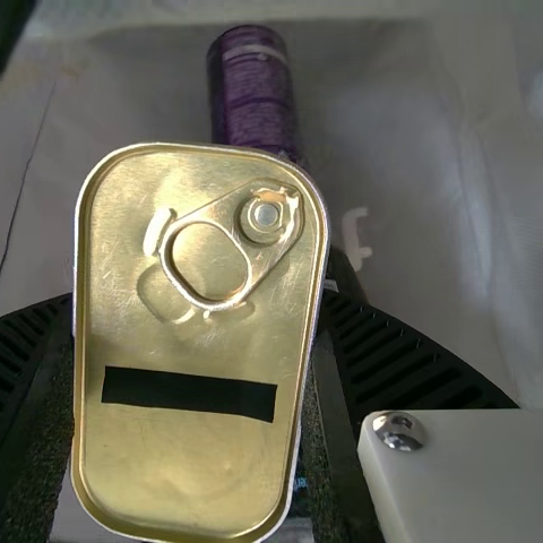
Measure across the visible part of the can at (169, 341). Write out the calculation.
Actual size: about 5.2 cm
Endpoints: (74, 339), (310, 346)
Apparent size = sqrt((310 - 74)^2 + (346 - 339)^2) = 236 px
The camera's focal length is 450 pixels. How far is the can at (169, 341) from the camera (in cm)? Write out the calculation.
Distance from the camera = focal length * actual size / apparent size = 450 * 5.2 / 236 = 9.9 cm
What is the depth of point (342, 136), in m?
0.300
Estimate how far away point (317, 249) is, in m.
0.095
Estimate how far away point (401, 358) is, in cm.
8.7
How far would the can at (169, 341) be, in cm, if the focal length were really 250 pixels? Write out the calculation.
Distance from the camera = focal length * actual size / apparent size = 250 * 5.2 / 236 = 5.5 cm
